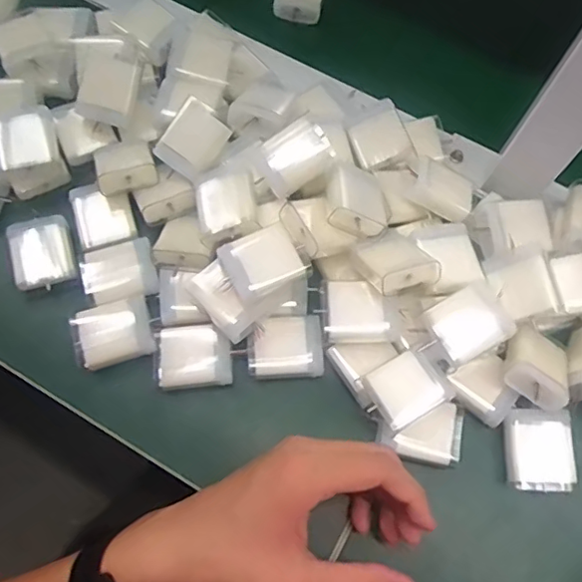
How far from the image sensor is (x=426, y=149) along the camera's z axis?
43.8cm

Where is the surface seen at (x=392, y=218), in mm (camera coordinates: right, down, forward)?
(75, -53, 418)

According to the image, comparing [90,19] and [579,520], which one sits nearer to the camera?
[579,520]

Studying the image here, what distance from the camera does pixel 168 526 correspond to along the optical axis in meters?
0.324

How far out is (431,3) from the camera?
72.8cm

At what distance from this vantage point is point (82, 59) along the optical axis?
44.3cm

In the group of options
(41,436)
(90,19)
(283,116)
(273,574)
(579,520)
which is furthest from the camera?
(41,436)

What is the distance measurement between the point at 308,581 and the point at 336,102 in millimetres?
344

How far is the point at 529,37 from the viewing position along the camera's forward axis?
2.573 ft

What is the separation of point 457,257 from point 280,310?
0.130 metres

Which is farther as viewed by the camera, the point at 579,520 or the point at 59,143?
the point at 59,143

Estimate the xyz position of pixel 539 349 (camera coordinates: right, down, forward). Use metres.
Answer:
(0.167, 0.039, 0.380)

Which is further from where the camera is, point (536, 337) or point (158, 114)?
point (158, 114)

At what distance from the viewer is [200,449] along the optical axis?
1.258ft

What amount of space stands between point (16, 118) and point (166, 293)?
178 millimetres

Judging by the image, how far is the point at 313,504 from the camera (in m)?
0.298

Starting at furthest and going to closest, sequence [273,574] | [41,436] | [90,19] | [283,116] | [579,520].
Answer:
[41,436] > [90,19] > [283,116] > [579,520] > [273,574]

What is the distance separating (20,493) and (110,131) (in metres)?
1.074

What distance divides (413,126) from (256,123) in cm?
12.2

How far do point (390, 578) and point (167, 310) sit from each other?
218mm

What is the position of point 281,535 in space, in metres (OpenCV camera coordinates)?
(-0.005, 0.127, 0.294)

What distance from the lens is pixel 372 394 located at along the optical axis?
0.364 metres

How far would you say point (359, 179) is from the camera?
0.393 m
